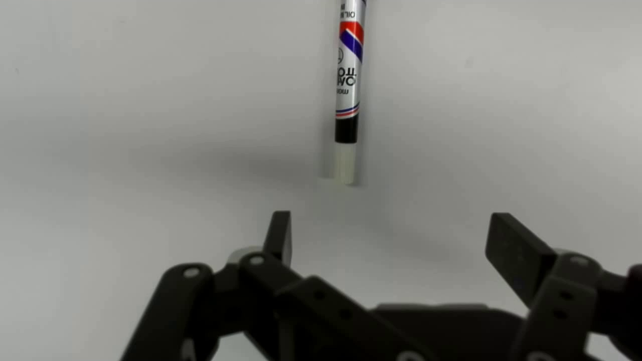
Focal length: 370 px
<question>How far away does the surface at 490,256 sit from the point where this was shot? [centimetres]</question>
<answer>15.9</answer>
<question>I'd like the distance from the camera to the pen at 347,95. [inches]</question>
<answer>9.1</answer>
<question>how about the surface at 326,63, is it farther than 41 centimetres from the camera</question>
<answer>No.</answer>
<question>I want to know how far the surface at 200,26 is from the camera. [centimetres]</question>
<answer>23.6</answer>
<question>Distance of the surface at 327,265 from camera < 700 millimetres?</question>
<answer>Yes.</answer>
